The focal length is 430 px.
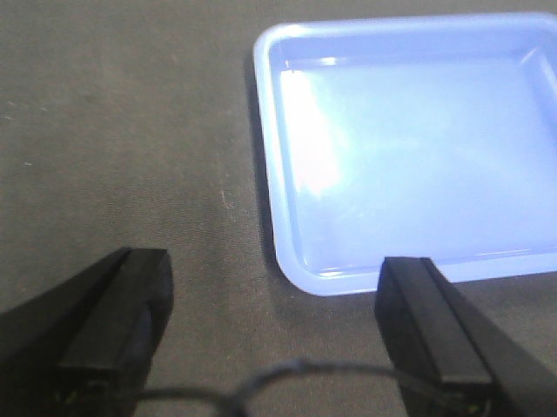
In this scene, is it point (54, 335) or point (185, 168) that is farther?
point (185, 168)

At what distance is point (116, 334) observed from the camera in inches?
3.16

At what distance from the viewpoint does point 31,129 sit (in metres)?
0.407

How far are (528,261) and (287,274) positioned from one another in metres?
0.195

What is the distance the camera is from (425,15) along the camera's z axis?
1.655ft

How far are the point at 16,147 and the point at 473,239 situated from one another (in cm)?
42.0

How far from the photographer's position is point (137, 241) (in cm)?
36.8

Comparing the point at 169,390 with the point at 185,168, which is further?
the point at 185,168

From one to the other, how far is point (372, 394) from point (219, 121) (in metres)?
0.270

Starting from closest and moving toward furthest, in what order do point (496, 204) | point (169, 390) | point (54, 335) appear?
point (54, 335) → point (169, 390) → point (496, 204)

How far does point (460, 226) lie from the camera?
38.1 centimetres

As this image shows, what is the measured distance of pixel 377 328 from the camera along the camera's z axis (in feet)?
1.122

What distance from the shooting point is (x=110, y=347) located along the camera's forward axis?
7.7 cm

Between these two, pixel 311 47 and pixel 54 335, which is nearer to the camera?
pixel 54 335

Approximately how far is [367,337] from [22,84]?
400 mm

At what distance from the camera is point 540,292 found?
35.8 centimetres

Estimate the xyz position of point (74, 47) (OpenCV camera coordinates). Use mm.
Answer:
(-201, -148, 449)

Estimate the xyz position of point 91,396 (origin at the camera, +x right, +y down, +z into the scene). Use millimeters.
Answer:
(-31, 36, 75)

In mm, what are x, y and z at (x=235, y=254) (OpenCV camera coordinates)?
(-28, 56, 362)

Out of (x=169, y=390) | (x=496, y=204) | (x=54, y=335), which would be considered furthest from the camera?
(x=496, y=204)

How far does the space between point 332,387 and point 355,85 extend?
0.936 feet

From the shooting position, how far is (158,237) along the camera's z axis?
0.369m

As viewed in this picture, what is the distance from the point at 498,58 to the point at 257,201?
1.023ft
